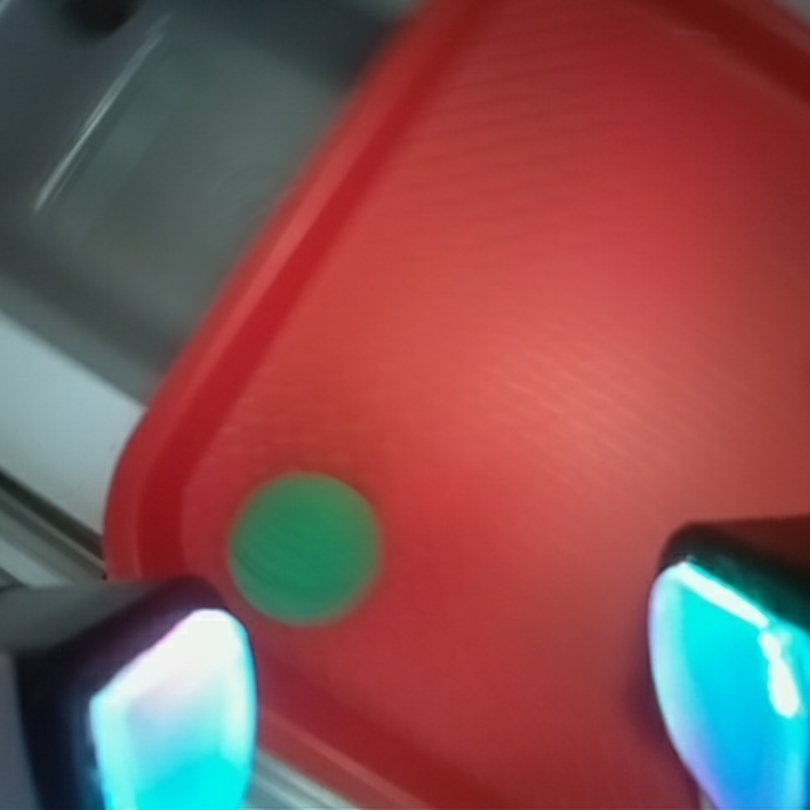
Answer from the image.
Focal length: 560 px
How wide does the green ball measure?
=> 4.8 centimeters
